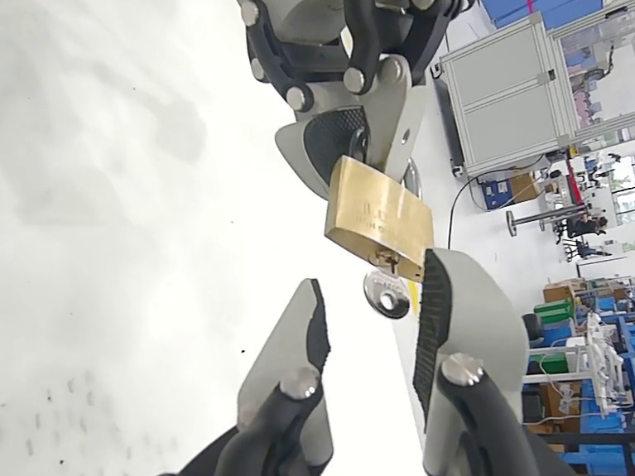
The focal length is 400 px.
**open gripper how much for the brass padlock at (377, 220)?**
I'd put it at 31 millimetres.

